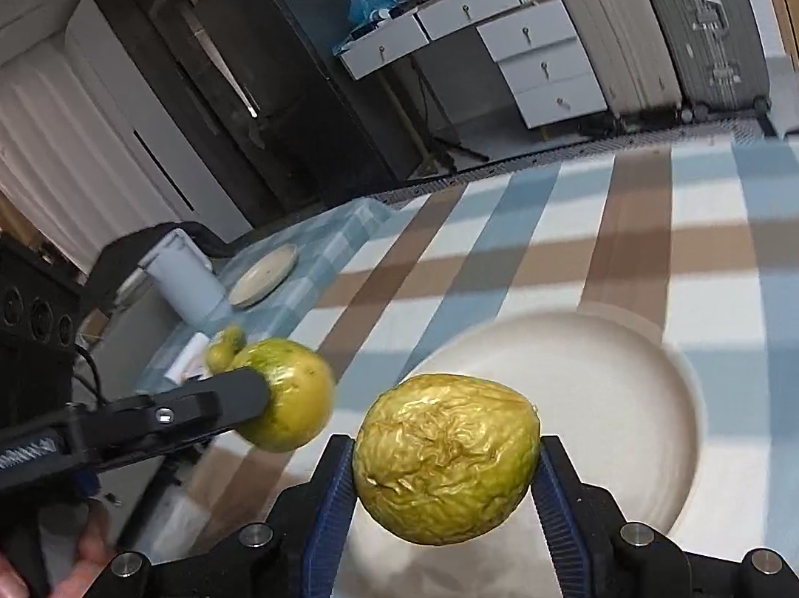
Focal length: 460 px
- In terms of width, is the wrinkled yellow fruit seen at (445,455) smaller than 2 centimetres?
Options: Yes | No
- No
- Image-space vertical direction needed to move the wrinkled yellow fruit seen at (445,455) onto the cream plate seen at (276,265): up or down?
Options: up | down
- up
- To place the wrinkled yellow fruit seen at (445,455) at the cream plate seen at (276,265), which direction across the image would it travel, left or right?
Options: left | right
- left
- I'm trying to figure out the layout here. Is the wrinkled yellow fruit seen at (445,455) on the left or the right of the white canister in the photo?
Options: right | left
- right
